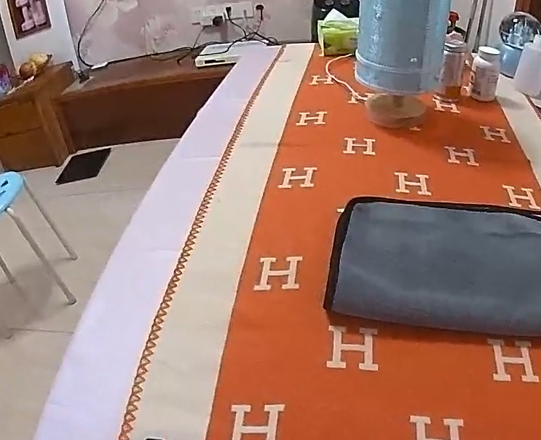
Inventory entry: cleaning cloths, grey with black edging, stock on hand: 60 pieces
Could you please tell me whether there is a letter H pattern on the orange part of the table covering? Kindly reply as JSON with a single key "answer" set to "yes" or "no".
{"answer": "yes"}
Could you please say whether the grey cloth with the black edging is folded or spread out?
The grey cloth is folded.
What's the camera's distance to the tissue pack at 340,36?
94.3 cm
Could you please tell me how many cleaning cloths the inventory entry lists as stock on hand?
The inventory entry lists 60 pieces in stock.
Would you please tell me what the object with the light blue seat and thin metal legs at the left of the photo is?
It is a stool.
